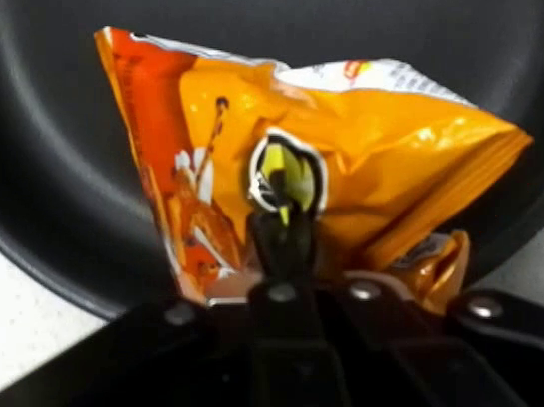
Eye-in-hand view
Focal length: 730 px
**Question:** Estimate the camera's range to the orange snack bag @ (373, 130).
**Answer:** About 0.167m.

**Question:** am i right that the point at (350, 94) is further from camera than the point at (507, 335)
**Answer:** Yes.

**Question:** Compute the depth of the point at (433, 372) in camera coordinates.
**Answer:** About 0.104m.

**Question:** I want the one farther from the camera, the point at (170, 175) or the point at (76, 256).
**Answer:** The point at (76, 256).

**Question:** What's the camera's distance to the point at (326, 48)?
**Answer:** About 0.305m.

